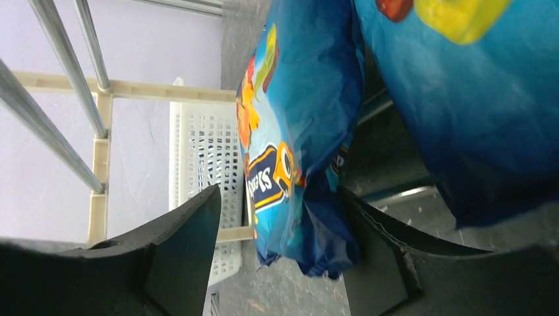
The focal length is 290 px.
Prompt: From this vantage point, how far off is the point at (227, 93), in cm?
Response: approximately 36.5 centimeters

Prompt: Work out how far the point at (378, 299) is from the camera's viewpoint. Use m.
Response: approximately 0.081 meters

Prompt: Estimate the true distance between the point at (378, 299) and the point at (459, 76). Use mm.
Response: approximately 71 millimeters

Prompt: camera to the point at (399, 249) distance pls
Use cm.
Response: approximately 6.8 centimeters

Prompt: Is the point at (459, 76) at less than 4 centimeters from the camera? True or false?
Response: false

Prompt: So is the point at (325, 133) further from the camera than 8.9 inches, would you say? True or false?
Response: false

